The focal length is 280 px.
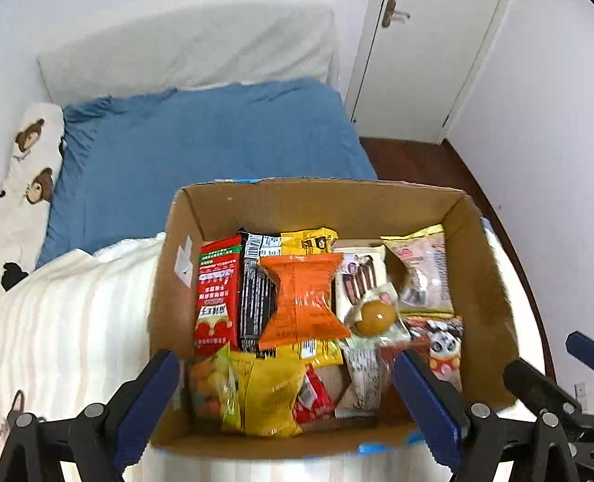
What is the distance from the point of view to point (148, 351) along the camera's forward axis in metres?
0.264

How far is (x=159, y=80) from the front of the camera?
3.583ft

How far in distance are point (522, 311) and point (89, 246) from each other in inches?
40.61

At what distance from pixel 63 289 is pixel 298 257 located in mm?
303

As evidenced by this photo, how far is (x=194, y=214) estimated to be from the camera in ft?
0.971

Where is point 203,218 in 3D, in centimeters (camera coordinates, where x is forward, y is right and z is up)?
(30.3, -10.4, 2.6)

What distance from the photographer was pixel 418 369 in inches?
3.47

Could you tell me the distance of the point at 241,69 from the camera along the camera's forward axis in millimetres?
1165

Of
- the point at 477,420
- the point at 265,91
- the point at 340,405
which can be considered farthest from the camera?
the point at 265,91

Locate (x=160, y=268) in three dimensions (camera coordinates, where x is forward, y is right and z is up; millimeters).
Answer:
(221, -117, -22)

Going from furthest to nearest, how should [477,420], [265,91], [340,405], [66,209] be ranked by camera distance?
[265,91] > [66,209] > [340,405] > [477,420]

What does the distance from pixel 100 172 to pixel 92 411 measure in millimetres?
1051

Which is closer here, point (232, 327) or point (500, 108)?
point (232, 327)

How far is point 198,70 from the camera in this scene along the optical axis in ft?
3.659

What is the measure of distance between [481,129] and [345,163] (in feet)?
4.296

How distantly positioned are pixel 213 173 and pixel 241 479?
0.832 m

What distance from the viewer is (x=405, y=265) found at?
30.3cm

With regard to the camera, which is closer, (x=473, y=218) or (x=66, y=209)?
(x=473, y=218)

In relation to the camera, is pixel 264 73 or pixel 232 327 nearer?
pixel 232 327

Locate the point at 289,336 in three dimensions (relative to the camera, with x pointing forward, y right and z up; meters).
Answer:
(0.240, -0.006, -0.084)

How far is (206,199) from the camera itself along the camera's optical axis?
0.916 ft

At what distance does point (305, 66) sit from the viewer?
1.211 m

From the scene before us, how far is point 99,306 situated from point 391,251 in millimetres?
354
